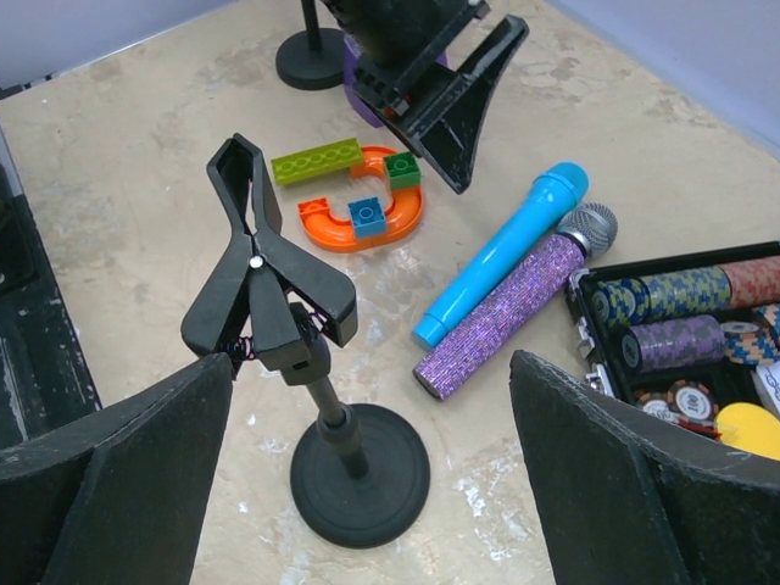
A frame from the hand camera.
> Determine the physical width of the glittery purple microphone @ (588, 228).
3.8 centimetres
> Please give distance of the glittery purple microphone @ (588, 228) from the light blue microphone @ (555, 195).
4.7 centimetres
